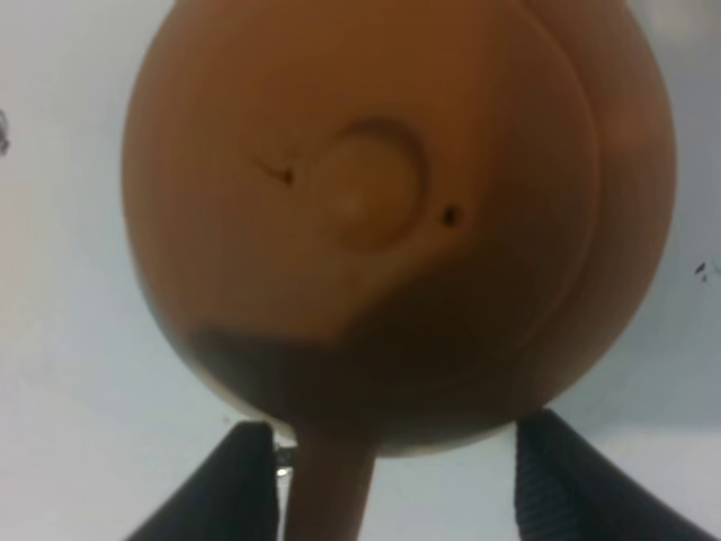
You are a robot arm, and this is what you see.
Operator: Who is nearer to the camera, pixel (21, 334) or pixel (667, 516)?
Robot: pixel (667, 516)
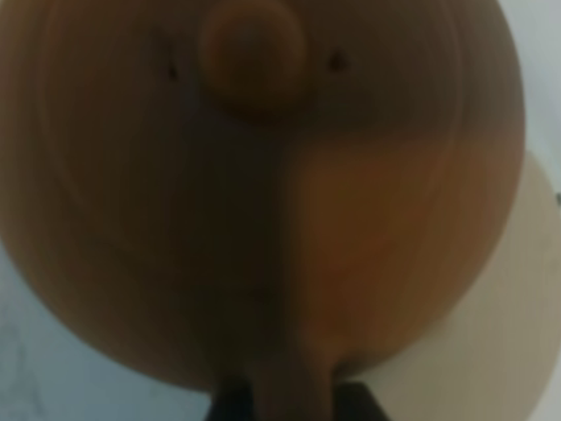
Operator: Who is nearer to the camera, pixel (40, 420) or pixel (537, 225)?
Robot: pixel (40, 420)
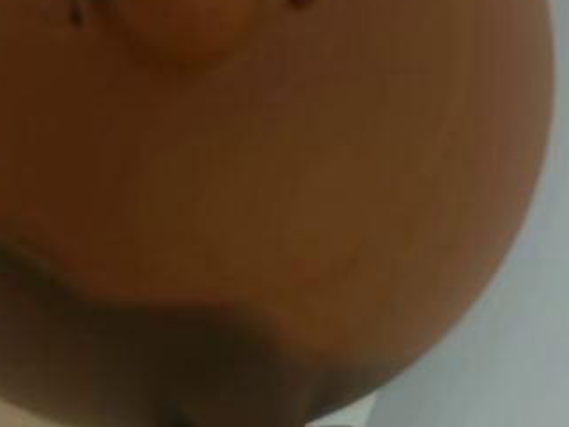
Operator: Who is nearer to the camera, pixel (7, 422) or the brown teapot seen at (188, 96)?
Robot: brown teapot seen at (188, 96)
